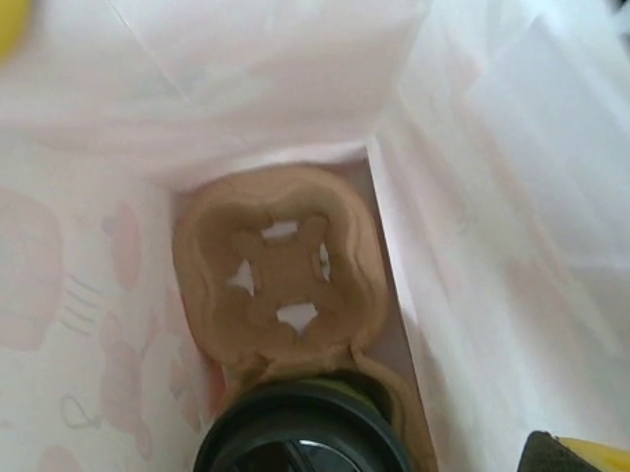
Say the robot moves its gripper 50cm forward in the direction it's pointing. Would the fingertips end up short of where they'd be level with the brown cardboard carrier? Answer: no
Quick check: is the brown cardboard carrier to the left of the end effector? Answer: no
